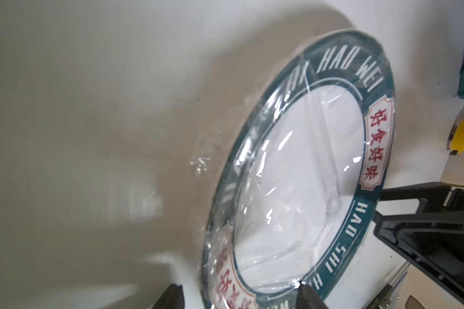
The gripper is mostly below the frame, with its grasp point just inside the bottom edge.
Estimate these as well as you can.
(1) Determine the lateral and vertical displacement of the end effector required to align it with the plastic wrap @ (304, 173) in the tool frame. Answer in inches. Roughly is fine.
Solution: right 2 inches, up 1 inch
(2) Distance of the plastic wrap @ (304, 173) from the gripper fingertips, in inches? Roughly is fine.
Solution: 3 inches
